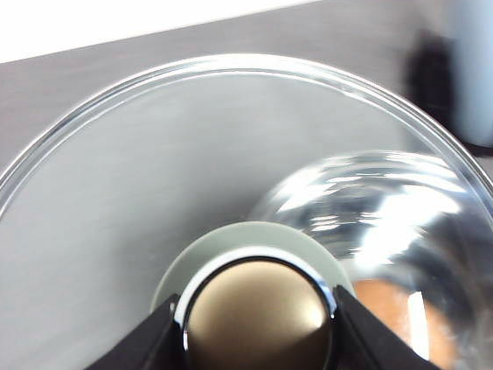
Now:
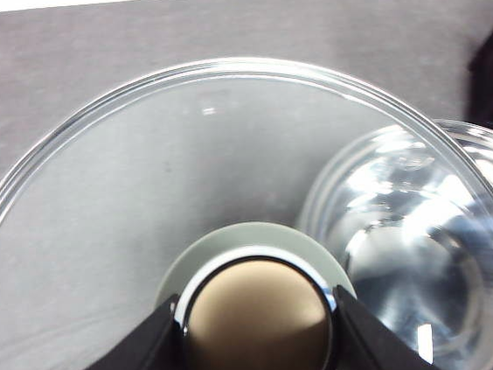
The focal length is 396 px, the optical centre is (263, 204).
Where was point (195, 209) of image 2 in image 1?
[136, 266]
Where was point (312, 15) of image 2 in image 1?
[246, 46]
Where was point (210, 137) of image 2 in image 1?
[148, 186]
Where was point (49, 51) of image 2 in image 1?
out of view
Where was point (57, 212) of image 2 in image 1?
out of view
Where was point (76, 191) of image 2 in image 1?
[5, 263]
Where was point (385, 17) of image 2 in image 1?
[320, 40]
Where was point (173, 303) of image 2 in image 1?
on the gripper
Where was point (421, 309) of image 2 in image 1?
hidden
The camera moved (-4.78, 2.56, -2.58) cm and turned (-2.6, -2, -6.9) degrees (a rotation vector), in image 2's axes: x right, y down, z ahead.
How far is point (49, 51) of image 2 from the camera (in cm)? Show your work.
In image 1: out of view, so can't triangulate
Estimated depth ~ 55.3 cm
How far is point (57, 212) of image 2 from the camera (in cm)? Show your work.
In image 1: out of view, so can't triangulate
Estimated depth ~ 45.4 cm
